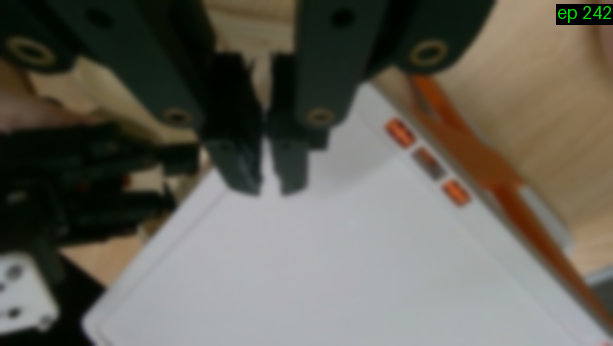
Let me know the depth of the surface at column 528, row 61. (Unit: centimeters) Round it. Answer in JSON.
{"value_cm": 23}

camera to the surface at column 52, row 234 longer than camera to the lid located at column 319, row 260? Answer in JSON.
{"value": true}

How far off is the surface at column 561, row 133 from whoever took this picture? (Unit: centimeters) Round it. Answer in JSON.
{"value_cm": 24}

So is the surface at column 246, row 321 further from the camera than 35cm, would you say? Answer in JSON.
{"value": false}

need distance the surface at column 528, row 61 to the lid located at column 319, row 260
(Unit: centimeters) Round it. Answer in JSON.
{"value_cm": 21}

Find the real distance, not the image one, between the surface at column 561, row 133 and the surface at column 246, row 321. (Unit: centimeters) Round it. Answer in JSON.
{"value_cm": 26}

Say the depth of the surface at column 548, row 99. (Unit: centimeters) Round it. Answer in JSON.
{"value_cm": 23}

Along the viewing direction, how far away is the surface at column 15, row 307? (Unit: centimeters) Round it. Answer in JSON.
{"value_cm": 14}

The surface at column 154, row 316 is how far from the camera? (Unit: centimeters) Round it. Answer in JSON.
{"value_cm": 18}

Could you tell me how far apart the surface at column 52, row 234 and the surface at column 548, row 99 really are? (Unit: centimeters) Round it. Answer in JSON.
{"value_cm": 34}

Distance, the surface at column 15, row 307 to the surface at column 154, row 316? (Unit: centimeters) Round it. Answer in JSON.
{"value_cm": 6}

